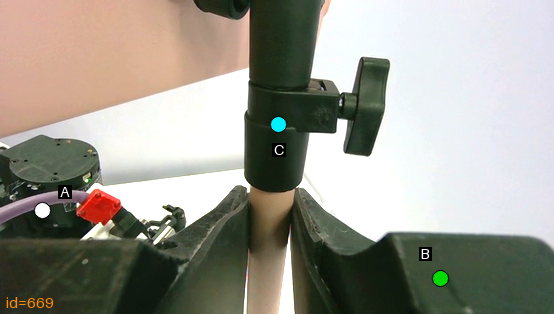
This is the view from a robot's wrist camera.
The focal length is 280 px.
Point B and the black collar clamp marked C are 68 mm apart.
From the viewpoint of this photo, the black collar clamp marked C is 92 mm away.
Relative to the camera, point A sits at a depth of 221 mm.
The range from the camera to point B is 31 mm.
